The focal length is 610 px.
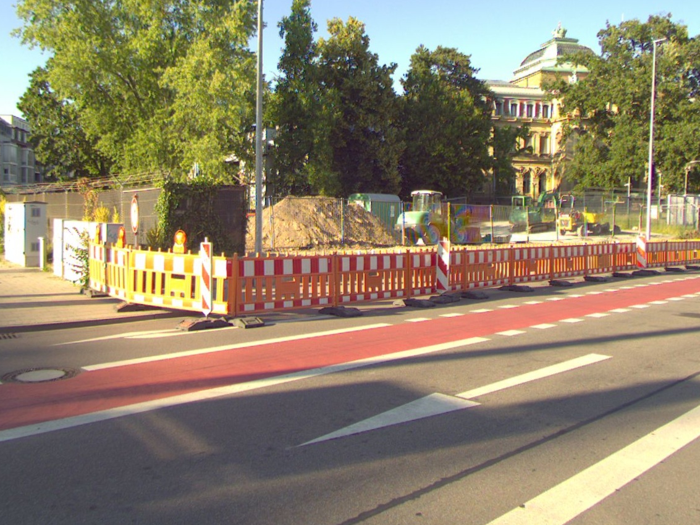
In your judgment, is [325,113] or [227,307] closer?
[227,307]

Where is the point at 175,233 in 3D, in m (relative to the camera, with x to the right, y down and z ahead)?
(-4.46, -0.70, 15.29)

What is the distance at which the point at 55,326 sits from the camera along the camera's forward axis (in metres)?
9.20

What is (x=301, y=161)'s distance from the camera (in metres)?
47.7

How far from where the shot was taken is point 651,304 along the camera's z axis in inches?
498

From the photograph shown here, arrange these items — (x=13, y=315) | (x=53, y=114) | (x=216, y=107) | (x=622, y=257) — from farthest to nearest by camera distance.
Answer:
(x=53, y=114) > (x=216, y=107) > (x=622, y=257) > (x=13, y=315)

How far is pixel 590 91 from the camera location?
75241mm

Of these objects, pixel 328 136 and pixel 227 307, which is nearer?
pixel 227 307

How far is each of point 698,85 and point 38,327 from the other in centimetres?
7677

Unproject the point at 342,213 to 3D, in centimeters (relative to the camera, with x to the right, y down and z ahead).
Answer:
(-35, -205, 2655)

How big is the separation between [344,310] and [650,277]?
12192mm

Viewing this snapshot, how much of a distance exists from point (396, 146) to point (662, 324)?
1678 inches

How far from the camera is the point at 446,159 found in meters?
52.5

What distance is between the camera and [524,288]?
617 inches

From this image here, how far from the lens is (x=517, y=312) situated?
11.4 m

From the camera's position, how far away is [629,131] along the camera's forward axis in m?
65.9

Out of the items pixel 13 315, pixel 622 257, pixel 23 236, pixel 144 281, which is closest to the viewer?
pixel 13 315

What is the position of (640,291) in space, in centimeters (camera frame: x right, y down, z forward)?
(673, 61, 1531)

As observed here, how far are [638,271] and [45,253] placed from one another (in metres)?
18.9

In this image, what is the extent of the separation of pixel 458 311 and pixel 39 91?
155ft

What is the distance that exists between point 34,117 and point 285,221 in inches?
1364

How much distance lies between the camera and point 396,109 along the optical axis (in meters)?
52.9

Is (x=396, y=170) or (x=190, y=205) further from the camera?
(x=396, y=170)
